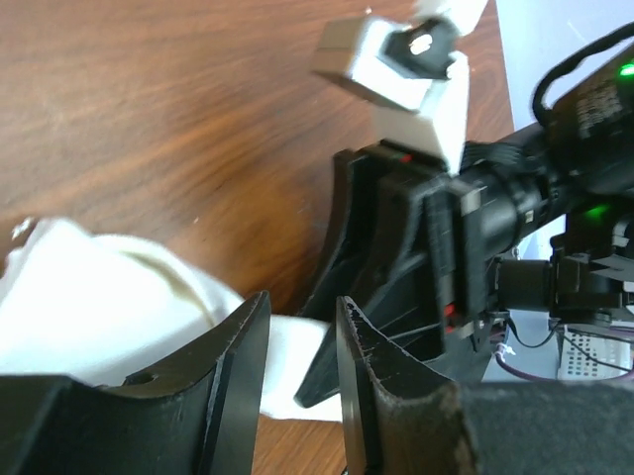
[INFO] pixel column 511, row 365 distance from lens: 55 centimeters.
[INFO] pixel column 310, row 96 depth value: 24 centimeters.
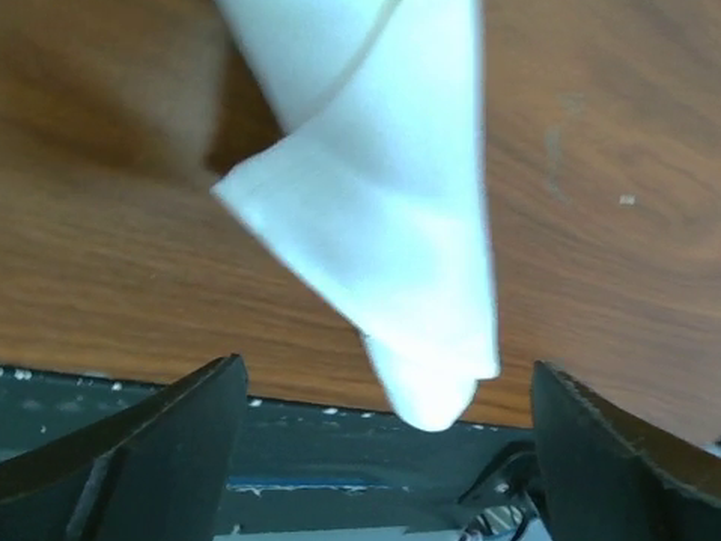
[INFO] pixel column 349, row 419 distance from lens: 30 centimeters.
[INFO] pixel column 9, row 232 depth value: 18 centimeters.
